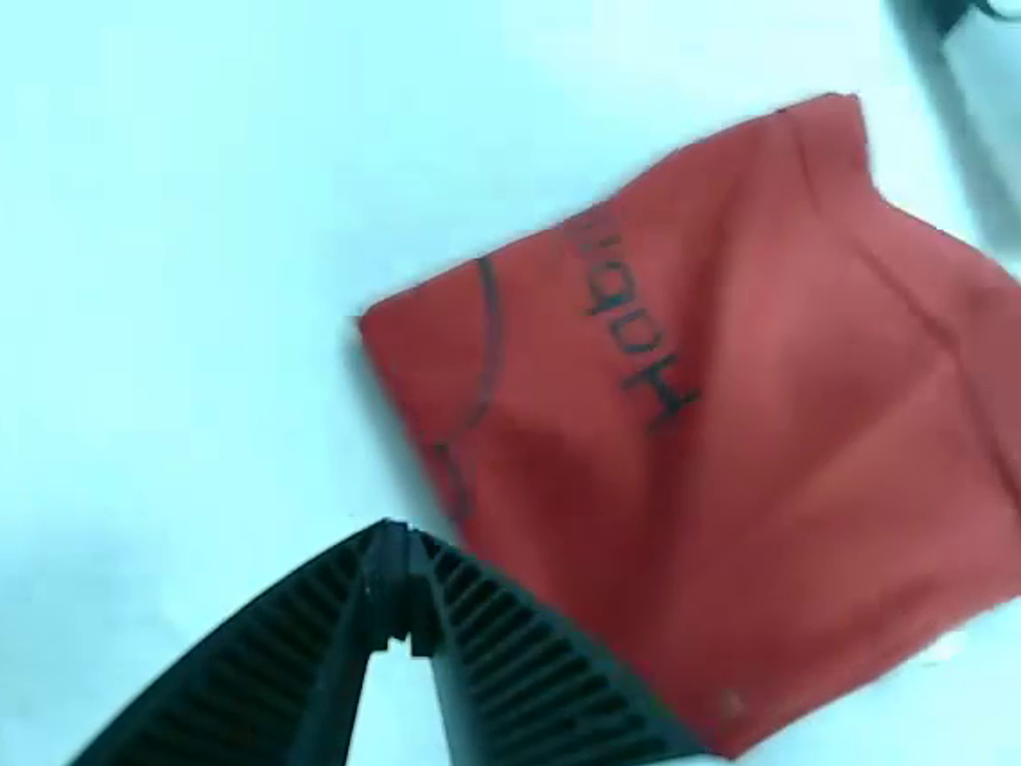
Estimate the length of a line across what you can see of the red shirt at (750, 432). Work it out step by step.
Actual size ≈ 14.2 cm
Endpoints: (625, 187), (875, 677)
Size in pixels = √((875 − 625)² + (677 − 187)²) = 550 px
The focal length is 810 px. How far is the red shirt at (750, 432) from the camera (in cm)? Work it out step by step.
Distance from the camera = focal length × actual size / size in pixels = 810 × 14.2 / 550 = 20.9 cm
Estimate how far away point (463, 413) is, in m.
0.214
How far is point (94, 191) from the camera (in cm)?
24.3
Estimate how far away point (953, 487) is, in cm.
20.1
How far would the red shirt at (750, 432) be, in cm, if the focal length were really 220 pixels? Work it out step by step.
Distance from the camera = focal length × actual size / size in pixels = 220 × 14.2 / 550 = 5.7 cm
